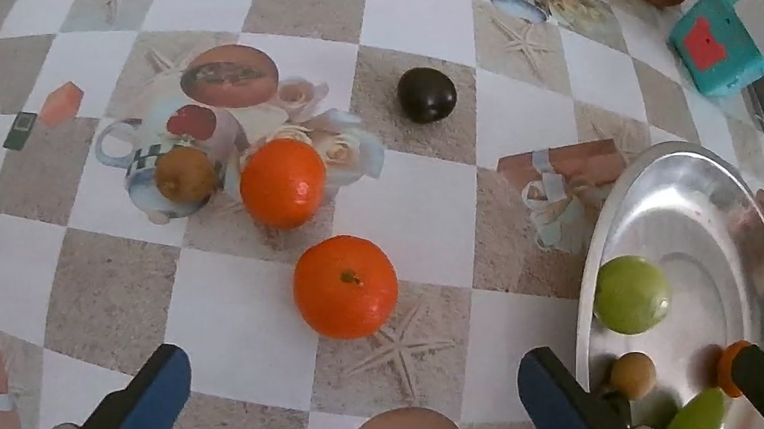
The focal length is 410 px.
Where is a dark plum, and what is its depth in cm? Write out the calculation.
Pixel: (425, 95)
Opposite edges: (396, 95), (457, 95)
Span in the image = 457 − 396 = 61 px
Real span ≈ 2.9 cm
Distance from the camera = focal length × real span ÷ span in the image = 410 × 2.9 ÷ 61 = 19.5 cm
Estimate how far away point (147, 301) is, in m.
0.165
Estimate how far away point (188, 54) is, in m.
0.199
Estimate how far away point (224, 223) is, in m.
0.178
